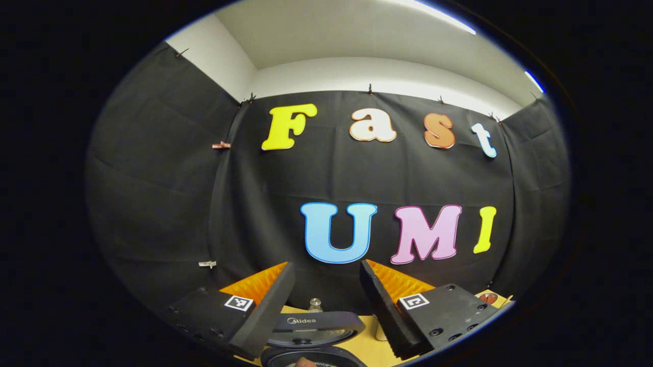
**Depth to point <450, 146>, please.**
~0.689 m

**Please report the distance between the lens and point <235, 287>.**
~0.086 m

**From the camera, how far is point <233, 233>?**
~0.737 m

